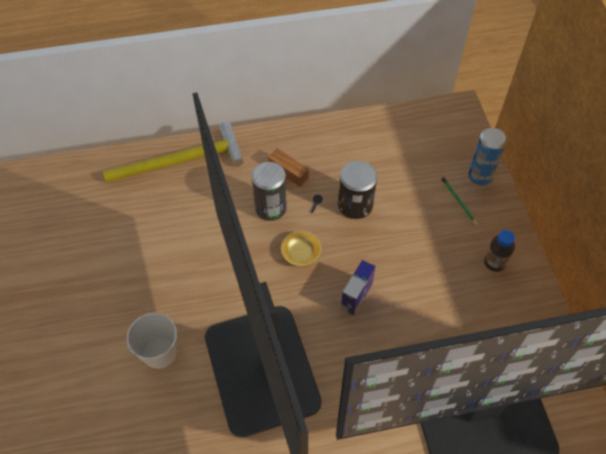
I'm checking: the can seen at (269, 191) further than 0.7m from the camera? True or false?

true

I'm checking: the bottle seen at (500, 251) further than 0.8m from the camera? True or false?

true

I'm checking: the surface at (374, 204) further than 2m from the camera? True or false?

false

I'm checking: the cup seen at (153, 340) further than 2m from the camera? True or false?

false

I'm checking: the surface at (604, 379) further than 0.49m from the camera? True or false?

true

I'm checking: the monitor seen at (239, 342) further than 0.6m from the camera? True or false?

true

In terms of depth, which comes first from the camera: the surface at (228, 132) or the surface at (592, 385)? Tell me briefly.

The surface at (592, 385) is nearer.

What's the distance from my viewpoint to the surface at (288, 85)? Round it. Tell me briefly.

Its depth is about 1.7m.

